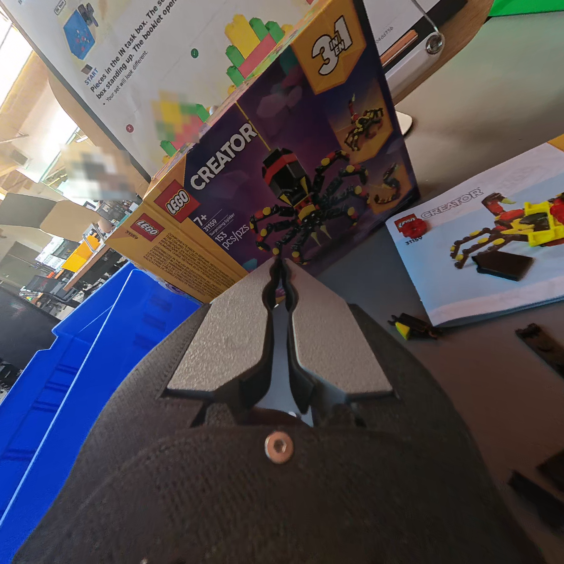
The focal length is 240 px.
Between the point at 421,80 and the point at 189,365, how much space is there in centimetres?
26.4

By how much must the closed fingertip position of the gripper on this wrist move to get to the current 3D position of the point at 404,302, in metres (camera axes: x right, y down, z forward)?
(0.082, 0.028, 0.006)

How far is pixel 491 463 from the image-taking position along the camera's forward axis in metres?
0.098

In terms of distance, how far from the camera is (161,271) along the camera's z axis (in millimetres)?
183

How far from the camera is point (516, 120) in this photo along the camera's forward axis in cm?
18.2

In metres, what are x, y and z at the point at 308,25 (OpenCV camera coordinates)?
(0.013, -0.126, 0.116)

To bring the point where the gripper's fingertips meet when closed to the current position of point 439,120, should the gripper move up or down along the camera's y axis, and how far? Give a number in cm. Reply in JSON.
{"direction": "up", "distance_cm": 14.7}

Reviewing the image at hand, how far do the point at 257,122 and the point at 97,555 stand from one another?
16.7 cm

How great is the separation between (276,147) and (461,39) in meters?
0.187

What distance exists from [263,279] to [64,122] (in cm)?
622.3

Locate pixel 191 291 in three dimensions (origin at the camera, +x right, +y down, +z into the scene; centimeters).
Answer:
(-7.6, 0.8, 20.1)

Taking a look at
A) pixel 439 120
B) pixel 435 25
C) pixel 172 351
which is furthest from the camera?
pixel 439 120

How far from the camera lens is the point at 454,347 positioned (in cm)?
12.8

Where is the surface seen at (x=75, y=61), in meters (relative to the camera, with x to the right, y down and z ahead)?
(-0.181, -0.194, 0.208)

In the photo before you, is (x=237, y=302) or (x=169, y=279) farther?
(x=169, y=279)

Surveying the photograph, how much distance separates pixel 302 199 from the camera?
170 mm

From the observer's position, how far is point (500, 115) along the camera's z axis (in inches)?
7.62

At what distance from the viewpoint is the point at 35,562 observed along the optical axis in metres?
0.039

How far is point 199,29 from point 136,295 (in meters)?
0.233

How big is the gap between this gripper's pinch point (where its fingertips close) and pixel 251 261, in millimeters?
48

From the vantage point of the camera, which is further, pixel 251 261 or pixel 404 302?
pixel 251 261

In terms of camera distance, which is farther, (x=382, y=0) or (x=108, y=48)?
(x=108, y=48)

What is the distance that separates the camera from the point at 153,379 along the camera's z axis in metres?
0.067

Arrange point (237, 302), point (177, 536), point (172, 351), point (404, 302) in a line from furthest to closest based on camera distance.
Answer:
point (404, 302)
point (237, 302)
point (172, 351)
point (177, 536)

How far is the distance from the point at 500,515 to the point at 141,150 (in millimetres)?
304

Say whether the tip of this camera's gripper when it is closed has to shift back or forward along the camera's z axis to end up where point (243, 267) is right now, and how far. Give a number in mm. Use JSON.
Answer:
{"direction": "forward", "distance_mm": 43}

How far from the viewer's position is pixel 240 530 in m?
0.040
